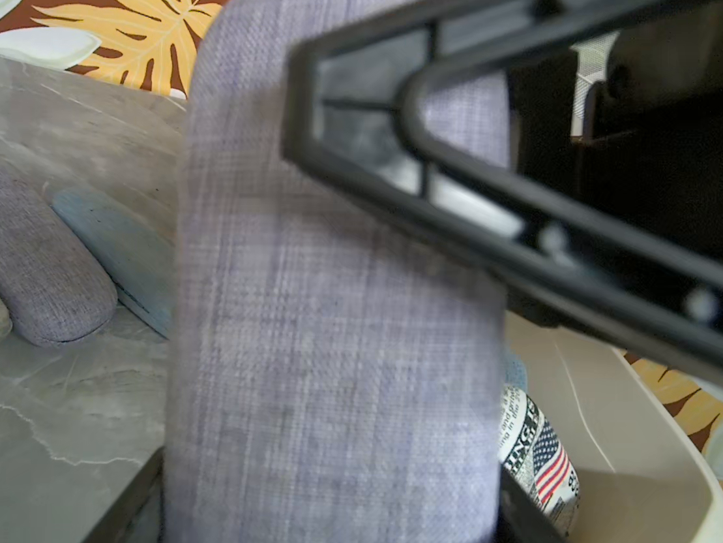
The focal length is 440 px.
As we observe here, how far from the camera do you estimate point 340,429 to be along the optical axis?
72 mm

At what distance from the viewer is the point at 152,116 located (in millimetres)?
489

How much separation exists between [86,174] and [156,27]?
226mm

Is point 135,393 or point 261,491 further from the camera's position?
point 135,393

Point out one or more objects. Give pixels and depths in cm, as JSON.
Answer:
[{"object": "purple case", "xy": [334, 347], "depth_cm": 7.1}]

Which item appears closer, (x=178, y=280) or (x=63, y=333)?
(x=178, y=280)

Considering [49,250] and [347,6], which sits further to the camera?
[49,250]

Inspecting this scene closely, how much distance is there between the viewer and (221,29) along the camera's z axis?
73 millimetres

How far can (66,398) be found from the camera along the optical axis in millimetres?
270

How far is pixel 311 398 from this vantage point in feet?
0.236

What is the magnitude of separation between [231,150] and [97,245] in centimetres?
29.5

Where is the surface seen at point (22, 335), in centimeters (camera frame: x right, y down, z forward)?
(-21.5, 3.7, 26.3)

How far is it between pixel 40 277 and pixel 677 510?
421 mm

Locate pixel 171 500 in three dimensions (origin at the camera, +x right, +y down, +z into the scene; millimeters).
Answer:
(-33, 37, 77)

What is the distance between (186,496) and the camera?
76 millimetres

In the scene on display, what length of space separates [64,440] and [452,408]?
0.277m

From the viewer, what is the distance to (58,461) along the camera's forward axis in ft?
0.819

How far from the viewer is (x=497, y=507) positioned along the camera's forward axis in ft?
0.272
